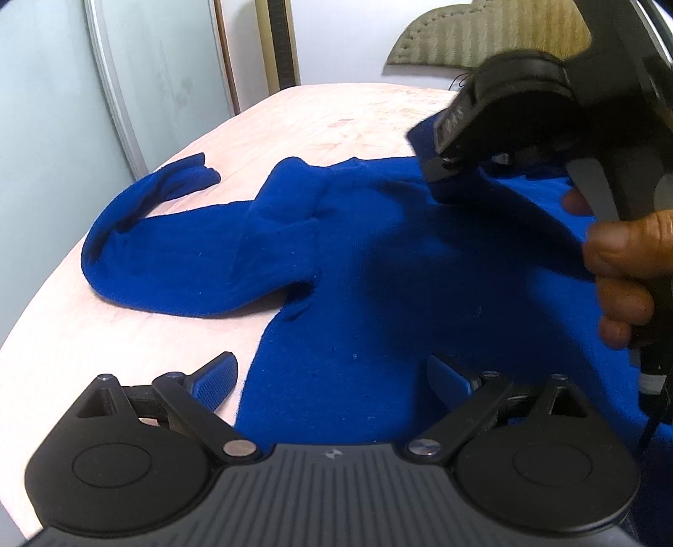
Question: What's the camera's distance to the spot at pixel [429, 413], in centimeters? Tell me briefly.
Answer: The spot at pixel [429, 413] has a depth from the camera of 13 centimeters.

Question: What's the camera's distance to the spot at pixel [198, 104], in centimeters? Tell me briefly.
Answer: The spot at pixel [198, 104] has a depth from the camera of 104 centimeters.

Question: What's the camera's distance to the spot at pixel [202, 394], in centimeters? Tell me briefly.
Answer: The spot at pixel [202, 394] has a depth from the camera of 10 centimeters.

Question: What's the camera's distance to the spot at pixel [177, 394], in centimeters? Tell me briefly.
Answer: The spot at pixel [177, 394] has a depth from the camera of 8 centimeters.

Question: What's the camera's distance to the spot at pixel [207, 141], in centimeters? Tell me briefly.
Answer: The spot at pixel [207, 141] has a depth from the camera of 41 centimeters.

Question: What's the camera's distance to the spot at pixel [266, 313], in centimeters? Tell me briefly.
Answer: The spot at pixel [266, 313] has a depth from the camera of 18 centimeters.

